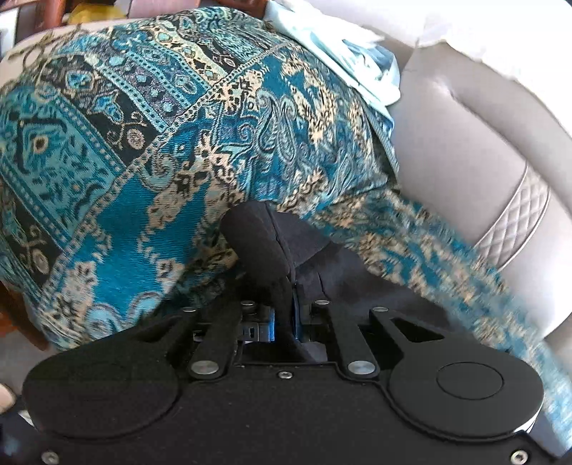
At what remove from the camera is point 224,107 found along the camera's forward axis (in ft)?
0.672

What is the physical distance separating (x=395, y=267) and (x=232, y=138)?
23.5cm

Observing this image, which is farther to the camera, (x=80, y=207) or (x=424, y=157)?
(x=424, y=157)

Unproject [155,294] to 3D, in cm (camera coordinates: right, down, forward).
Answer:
(-8.5, 4.6, 15.7)

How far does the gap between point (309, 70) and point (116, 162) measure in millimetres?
298

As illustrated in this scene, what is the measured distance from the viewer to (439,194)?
1.482 feet

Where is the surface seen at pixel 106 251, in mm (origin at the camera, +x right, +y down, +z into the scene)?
(-108, 16, 135)

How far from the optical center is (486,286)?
365 millimetres

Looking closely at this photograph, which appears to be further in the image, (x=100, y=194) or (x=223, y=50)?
(x=223, y=50)

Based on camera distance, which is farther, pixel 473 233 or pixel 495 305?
pixel 473 233

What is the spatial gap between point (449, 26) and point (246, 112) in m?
0.558

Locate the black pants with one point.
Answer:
[272,247]

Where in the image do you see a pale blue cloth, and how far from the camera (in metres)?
[350,54], 0.403 metres

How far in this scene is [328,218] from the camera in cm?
34.9

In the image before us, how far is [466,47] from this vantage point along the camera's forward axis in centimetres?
36.9

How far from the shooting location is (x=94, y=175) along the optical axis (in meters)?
0.129

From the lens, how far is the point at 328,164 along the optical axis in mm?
317

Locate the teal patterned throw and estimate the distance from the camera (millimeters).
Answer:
[143, 150], 152 millimeters

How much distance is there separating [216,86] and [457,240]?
18.76 inches

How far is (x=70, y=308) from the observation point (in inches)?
4.74
